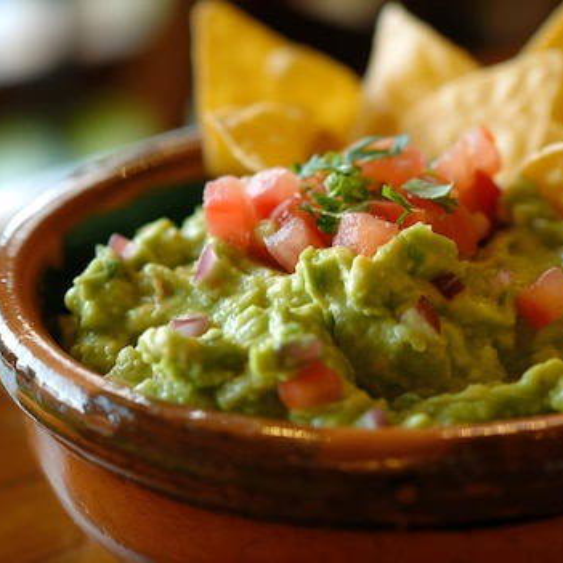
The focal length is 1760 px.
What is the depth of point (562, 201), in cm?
40.6
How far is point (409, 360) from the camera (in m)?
0.35
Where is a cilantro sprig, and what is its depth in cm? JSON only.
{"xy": [361, 186], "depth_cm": 38.8}
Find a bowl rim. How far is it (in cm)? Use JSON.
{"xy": [122, 403], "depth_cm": 33.2}
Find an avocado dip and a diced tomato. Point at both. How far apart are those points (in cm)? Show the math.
Avocado dip: pixel (369, 297), depth: about 35.2 cm
Diced tomato: pixel (228, 212), depth: about 38.8 cm
Difference across the image: about 3.7 cm
Depth difference = 38.8 - 35.2 = 3.6 cm
Straight-line distance = sqrt(difference across the image^2 + depth difference^2) = sqrt(3.7^2 + 3.6^2) = 5.2 cm
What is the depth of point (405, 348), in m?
0.35
